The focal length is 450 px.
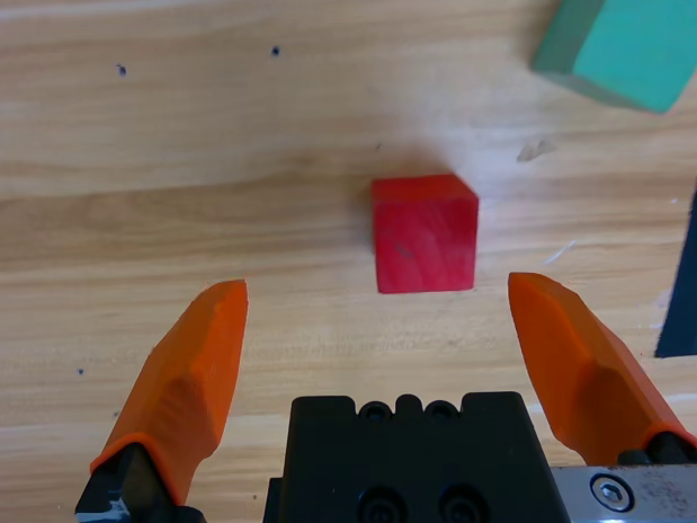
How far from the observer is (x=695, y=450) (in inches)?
3.09

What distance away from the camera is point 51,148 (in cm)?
20.3

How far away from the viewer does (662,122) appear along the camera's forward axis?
0.194 meters

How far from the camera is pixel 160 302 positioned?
234mm

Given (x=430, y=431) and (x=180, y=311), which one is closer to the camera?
(x=430, y=431)

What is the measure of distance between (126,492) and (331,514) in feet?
0.116

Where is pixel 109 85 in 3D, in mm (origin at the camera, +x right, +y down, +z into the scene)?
(-104, -77, 192)

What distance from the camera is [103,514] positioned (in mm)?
69

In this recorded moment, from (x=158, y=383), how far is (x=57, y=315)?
0.191 meters

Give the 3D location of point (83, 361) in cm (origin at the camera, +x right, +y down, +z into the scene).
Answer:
(-15.1, 5.7, 25.0)

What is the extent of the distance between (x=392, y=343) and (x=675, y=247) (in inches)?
5.90

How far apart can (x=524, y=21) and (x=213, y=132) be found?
14.0 centimetres

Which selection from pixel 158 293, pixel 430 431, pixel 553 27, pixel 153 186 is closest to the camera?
pixel 430 431

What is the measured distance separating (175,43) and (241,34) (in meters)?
0.028

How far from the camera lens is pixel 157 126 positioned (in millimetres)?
199

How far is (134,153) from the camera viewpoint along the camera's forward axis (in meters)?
0.204

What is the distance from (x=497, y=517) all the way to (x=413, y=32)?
0.586ft

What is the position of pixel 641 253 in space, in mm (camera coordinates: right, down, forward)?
(146, -4, 219)

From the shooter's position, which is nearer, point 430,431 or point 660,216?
point 430,431

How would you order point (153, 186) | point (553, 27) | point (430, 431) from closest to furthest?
point (430, 431) < point (553, 27) < point (153, 186)

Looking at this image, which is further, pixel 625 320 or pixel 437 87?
pixel 625 320

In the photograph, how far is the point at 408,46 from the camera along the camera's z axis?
185 mm

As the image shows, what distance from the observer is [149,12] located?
0.595 ft
